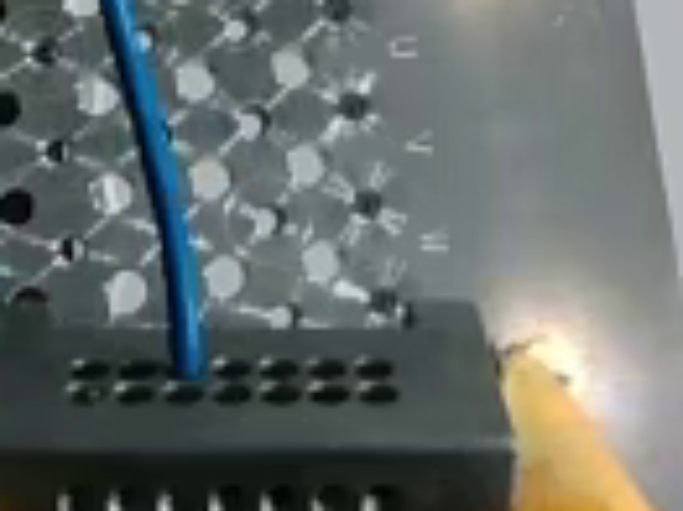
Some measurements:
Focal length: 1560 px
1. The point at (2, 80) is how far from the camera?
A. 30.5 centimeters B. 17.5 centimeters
A
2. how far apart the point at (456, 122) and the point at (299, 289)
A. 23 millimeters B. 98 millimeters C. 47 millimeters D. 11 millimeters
C
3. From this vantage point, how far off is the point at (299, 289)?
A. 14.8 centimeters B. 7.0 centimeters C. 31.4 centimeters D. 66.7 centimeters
C
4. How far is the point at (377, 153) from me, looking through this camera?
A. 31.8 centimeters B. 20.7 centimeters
A
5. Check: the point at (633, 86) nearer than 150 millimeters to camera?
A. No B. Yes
A
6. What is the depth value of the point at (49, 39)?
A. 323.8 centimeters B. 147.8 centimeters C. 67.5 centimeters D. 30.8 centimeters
D
